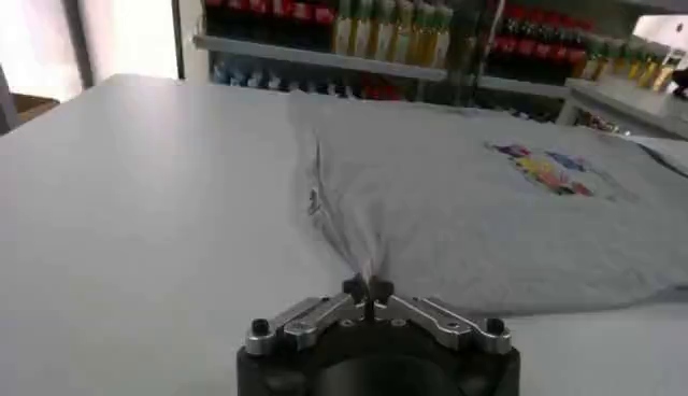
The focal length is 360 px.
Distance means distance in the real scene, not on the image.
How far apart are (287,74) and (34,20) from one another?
53.20 inches

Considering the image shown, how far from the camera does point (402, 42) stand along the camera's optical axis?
1.24 metres

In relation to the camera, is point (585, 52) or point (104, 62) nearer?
point (585, 52)

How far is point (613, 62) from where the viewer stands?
3.892 feet

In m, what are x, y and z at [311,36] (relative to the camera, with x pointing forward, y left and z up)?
(1.199, 0.115, 0.565)

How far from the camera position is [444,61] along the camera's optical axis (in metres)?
1.31

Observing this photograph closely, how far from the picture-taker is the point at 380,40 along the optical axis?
1.22 m

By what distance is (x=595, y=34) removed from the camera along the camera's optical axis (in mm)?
1309

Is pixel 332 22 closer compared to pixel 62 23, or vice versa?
pixel 332 22

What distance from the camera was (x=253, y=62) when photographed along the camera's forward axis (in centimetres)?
123.4

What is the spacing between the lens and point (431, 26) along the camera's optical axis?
123.6cm

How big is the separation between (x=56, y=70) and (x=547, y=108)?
2310 mm

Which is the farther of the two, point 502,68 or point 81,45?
point 81,45

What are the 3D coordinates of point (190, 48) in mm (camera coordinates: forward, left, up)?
(1216, 532, 530)

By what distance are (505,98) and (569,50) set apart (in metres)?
0.26

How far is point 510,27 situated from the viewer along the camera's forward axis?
1.26 m

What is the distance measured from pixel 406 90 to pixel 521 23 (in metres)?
0.46

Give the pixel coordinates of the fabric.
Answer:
(366,253)
